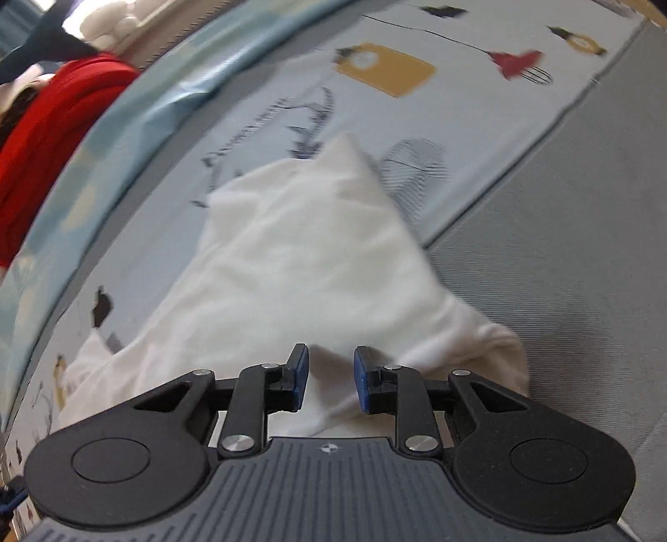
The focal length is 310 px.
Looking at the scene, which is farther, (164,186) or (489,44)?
(164,186)

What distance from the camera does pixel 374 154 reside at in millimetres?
238

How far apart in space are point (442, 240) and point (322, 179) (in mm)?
90

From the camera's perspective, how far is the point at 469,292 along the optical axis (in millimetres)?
176

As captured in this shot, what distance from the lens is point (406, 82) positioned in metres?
0.254

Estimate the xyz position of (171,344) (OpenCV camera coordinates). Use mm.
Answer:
(-122, 49, 213)

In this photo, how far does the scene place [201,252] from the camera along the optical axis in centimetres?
27.3

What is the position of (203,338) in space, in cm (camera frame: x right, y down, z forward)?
(-9.1, 4.1, 20.8)

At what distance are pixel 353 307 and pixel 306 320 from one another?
0.029 metres

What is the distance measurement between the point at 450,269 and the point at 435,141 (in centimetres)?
10.9

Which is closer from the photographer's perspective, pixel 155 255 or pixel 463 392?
pixel 463 392

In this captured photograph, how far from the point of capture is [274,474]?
0.049 meters

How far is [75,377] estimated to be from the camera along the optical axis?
0.841 feet

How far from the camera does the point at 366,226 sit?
18.4 cm

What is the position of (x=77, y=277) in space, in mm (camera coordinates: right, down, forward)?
(-431, -5, 401)

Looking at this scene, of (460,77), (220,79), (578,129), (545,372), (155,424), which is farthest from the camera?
(220,79)

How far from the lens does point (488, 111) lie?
0.210 meters

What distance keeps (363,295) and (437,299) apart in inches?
1.64

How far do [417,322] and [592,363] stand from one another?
115mm

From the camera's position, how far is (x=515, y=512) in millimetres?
34

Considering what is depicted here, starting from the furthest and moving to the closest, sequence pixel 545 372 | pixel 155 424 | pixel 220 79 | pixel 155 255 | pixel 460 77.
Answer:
pixel 220 79 > pixel 155 255 > pixel 460 77 > pixel 545 372 > pixel 155 424

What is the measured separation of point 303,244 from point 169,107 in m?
0.382
